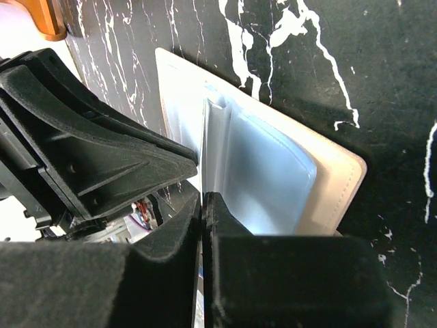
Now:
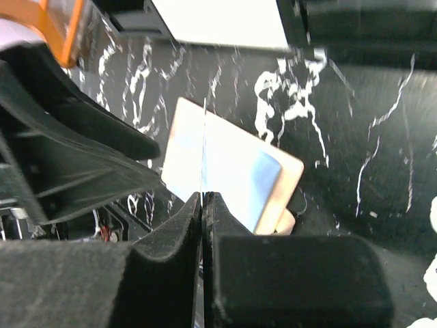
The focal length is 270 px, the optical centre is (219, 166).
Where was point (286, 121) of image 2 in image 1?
[273, 49]
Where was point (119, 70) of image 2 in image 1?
[92, 25]
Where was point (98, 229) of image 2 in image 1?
[135, 206]
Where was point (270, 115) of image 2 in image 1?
[248, 46]
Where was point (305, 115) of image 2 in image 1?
[302, 30]
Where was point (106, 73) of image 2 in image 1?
[86, 34]
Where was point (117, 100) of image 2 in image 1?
[104, 64]
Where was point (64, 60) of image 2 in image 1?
[52, 31]
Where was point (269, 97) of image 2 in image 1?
[241, 13]
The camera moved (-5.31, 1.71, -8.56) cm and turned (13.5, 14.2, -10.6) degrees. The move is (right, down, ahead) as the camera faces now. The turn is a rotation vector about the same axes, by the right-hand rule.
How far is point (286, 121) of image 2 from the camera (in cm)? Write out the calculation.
In image 1: (273, 49)
Lens distortion: small
Corrected for the turn = (273, 49) rotated by (-13.5, -14.2, 10.6) degrees = (217, 125)
Disparity in x = 217 - 286 = -69 px
Pixels from centre = 217 - 219 = -2 px
Depth = (focal length * move right - pixels from centre * move ahead) / disparity = (270 * (-5.31) - (-2) * (-8.56)) / (-69) = (-1433.7 - 17.12) / (-69) = -1450.82 / (-69) = 21.0 cm
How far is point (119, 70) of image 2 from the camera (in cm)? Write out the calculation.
In image 1: (92, 25)
Lens distortion: small
Corrected for the turn = (92, 25) rotated by (-13.5, -14.2, 10.6) degrees = (43, 57)
Disparity in x = 43 - 119 = -76 px
Pixels from centre = 43 - 219 = -176 px
Depth = (focal length * move right - pixels from centre * move ahead) / disparity = (270 * (-5.31) - (-176) * (-8.56)) / (-76) = (-1433.7 - 1506.56) / (-76) = -2940.26 / (-76) = 38.7 cm
